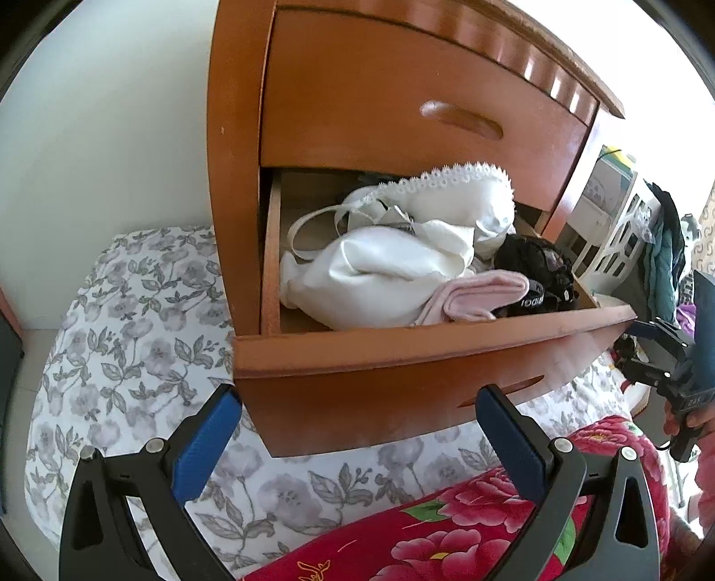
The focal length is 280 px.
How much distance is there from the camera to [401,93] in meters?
0.195

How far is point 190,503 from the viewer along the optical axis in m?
0.211

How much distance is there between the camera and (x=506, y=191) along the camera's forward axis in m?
0.237

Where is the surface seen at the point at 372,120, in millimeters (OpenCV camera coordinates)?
(13, -150, 210)

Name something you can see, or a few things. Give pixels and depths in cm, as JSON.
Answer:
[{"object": "open drawer", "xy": [403, 339], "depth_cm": 11.2}]

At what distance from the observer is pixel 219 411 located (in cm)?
8.7

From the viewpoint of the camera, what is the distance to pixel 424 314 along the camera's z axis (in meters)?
0.180

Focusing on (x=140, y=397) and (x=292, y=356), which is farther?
(x=140, y=397)

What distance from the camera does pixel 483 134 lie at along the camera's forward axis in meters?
0.231

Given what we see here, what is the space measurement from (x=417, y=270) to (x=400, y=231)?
3.3 cm

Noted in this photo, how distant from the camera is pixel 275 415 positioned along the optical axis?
0.391 ft

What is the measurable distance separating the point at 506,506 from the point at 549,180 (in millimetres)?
370

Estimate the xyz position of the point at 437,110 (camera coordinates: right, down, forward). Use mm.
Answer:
(74, -169, 210)

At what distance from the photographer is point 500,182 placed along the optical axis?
22.9 cm

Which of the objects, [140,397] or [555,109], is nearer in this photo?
[555,109]

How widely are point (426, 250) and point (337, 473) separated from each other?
28.0 cm

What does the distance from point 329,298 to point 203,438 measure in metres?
0.126

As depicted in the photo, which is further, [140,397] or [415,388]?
[140,397]
